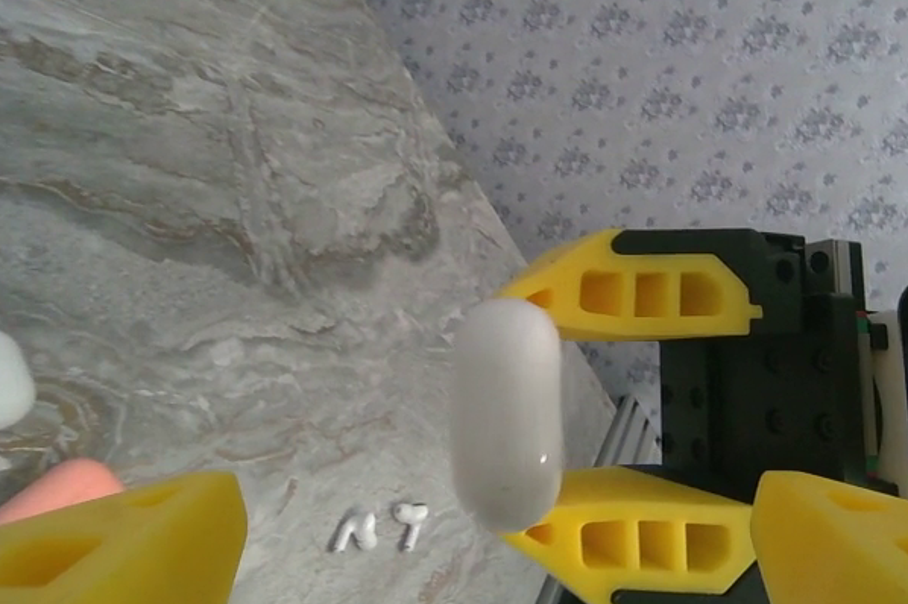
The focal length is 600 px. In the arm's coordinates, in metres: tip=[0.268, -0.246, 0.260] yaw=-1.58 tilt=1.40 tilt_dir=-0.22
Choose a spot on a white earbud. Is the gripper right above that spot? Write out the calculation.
White earbud: at (412, 515)
Going straight down, the gripper lands: below the picture
Offset right in the picture: about 0.196 m
Offset up in the picture: about 0.150 m
Picture right, in the arm's axes = (cos(yaw), sin(yaw)) = (cos(-1.58), sin(-1.58)) = (-0.009, -1.000)
Picture up, in the arm's axes = (-sin(yaw), cos(yaw)) = (1.000, -0.009)
Move = offset right * picture right + offset up * picture up = 0.196 * (-0.009, -1.000) + 0.150 * (1.000, -0.009) = (0.148, -0.197) m
Target = tip + move = (0.268, -0.246) + (0.148, -0.197) = (0.416, -0.443) m
Length of the move = sqrt(0.148^2 + (-0.197)^2) = 0.246 m
Lined up (within 0.02 m)? 0.246 >= 0.02, so no
